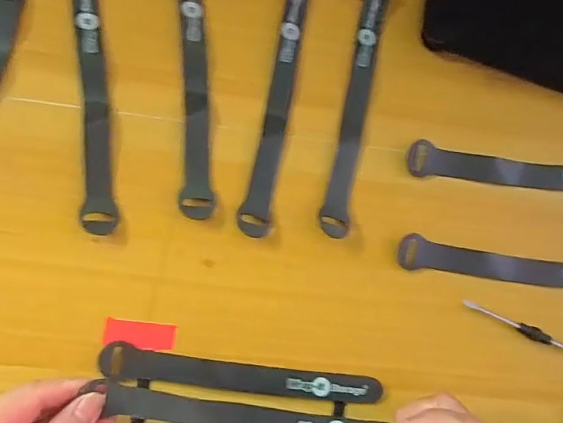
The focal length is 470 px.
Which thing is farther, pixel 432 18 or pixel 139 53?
pixel 432 18

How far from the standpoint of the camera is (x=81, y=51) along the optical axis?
1.130 feet

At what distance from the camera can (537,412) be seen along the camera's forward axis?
1.151ft

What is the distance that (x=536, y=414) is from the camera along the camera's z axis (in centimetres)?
35.0

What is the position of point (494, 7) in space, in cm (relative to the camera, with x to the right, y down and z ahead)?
(22.4, -21.3, 53.7)

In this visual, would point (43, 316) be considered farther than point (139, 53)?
No

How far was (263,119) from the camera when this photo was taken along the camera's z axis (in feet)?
1.17

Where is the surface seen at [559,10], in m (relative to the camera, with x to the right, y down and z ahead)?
(0.269, -0.193, 0.495)

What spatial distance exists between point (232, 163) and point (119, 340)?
148 mm

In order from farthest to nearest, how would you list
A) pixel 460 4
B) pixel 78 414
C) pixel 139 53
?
pixel 460 4 → pixel 139 53 → pixel 78 414

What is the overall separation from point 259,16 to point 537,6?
31.3 centimetres

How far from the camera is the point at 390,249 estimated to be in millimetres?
354

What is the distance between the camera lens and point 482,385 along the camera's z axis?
0.35 m

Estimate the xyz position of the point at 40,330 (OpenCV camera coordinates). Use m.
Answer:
(-0.168, 0.083, 0.318)

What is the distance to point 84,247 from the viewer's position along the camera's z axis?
32.8cm

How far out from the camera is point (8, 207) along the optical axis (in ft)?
1.07

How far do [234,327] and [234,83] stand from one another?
7.01 inches

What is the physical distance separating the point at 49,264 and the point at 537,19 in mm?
514

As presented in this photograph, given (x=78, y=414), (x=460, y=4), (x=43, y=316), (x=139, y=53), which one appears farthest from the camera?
(x=460, y=4)

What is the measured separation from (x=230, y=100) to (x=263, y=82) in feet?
0.09

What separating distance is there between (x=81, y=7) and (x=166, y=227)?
0.17 metres

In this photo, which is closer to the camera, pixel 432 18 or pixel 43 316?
pixel 43 316

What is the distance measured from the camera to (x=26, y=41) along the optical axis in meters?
0.35
